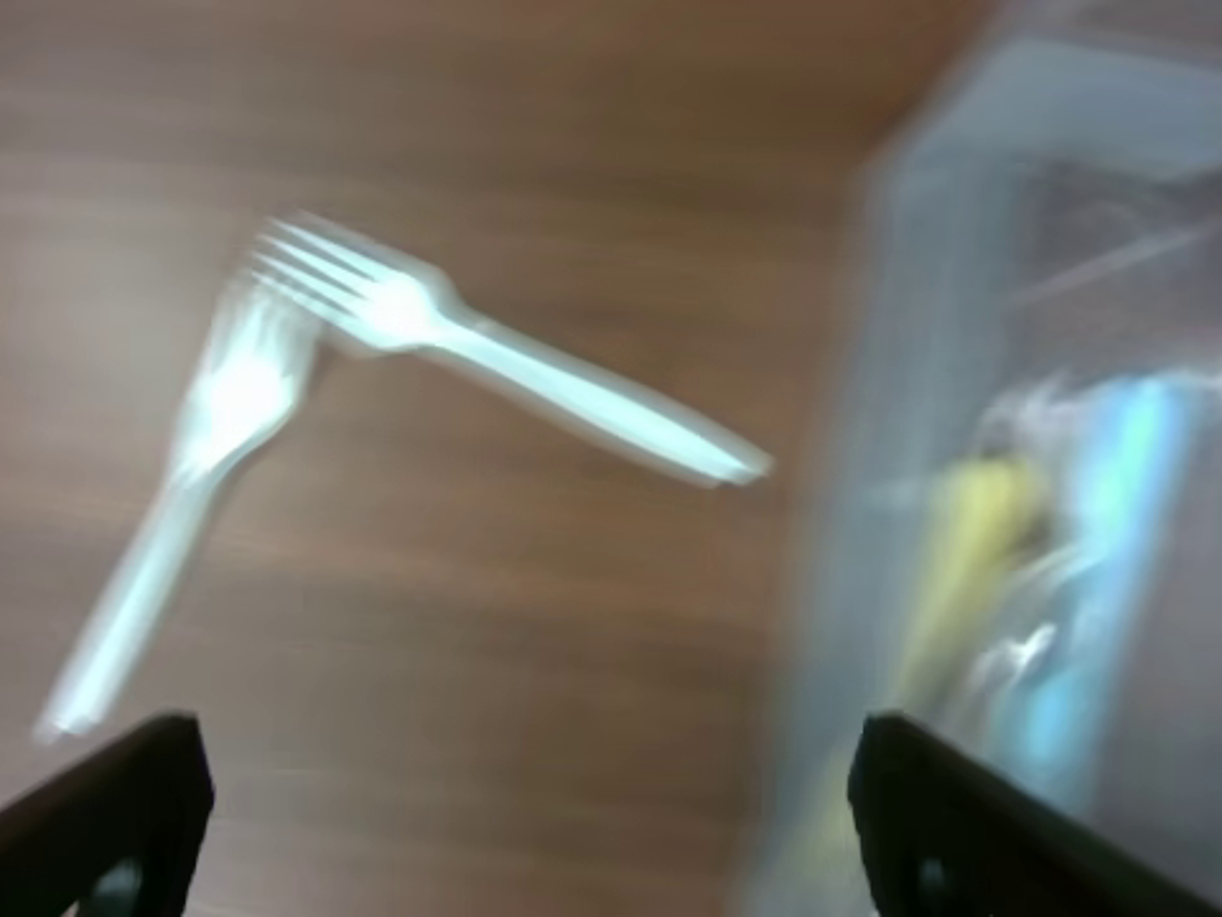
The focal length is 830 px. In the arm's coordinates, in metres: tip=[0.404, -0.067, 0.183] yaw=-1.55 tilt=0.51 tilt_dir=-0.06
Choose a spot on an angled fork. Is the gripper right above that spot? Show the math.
Angled fork: pixel (515, 370)
Going straight down, the gripper lands at: (511, 585)
Error right in the image ≈ 0.001 m
Error up in the image ≈ 0.075 m
Image right, in the arm's axes = (cos(yaw), sin(yaw)) = (cos(-1.55), sin(-1.55)) = (0.021, -1.000)
Image up, in the arm's axes = (-sin(yaw), cos(yaw)) = (1.000, 0.021)
Move = error right × image right + error up × image up = 0.001 × (0.021, -1.000) + 0.075 × (1.000, 0.021) = (0.075, 0.001) m
Goal = tip + move = (0.404, -0.067) + (0.075, 0.001) = (0.479, -0.066) m
Length of the move = √(0.075² + 0.001²) = 0.075 m
Lined up (within 0.02 m)? 0.075 ≥ 0.02, so no
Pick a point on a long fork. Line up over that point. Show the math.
Long fork: pixel (182, 520)
Going straight down, the gripper lands at: (511, 585)
Error right in the image ≈ -0.116 m
Error up in the image ≈ 0.021 m
Image right, in the arm's axes = (cos(yaw), sin(yaw)) = (cos(-1.55), sin(-1.55)) = (0.021, -1.000)
Image up, in the arm's axes = (-sin(yaw), cos(yaw)) = (1.000, 0.021)
Move = error right × image right + error up × image up = -0.116 × (0.021, -1.000) + 0.021 × (1.000, 0.021) = (0.019, 0.116) m
Goal = tip + move = (0.404, -0.067) + (0.019, 0.116) = (0.423, 0.049) m
Length of the move = √(0.019² + 0.116²) = 0.118 m
Already lined up (within 0.02 m)? 0.118 ≥ 0.02, so no
